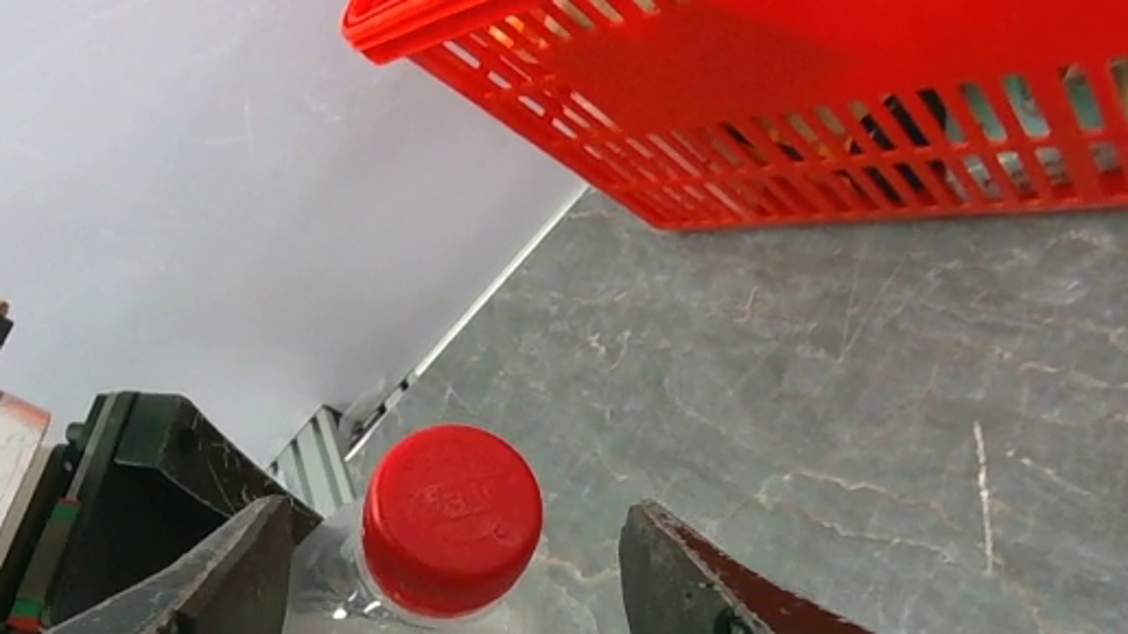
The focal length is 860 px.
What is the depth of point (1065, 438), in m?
0.342
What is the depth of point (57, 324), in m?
0.656
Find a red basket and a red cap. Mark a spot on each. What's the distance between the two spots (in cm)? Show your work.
Red basket: pixel (735, 55), depth ≈ 34.6 cm
Red cap: pixel (453, 512), depth ≈ 14.7 cm
Gap across the image ≈ 19.8 cm
Depth gap = 34.6 - 14.7 = 19.9 cm
Straight-line distance = √(gap across the image² + depth gap²) = √(19.8² + 19.9²) = 28.1 cm
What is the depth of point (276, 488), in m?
0.240
